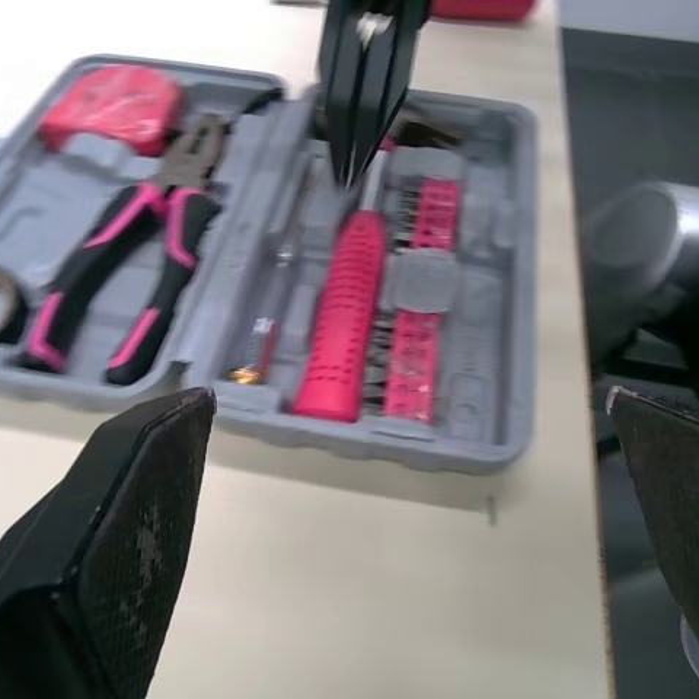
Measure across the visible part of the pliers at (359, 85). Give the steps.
Real size: about 3.0 cm
Edges: (321, 75), (405, 98)
Apparent size = sqrt((405 - 321)^2 + (98 - 75)^2) = 87 px
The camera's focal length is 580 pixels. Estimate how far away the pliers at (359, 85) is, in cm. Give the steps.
Distance = focal length * real size / apparent size = 580 * 3.0 / 87 = 20.0 cm
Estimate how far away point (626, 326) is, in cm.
37.1
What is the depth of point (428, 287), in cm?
22.3
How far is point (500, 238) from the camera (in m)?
0.24
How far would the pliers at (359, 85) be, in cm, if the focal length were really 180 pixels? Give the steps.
Distance = focal length * real size / apparent size = 180 * 3.0 / 87 = 6.2 cm
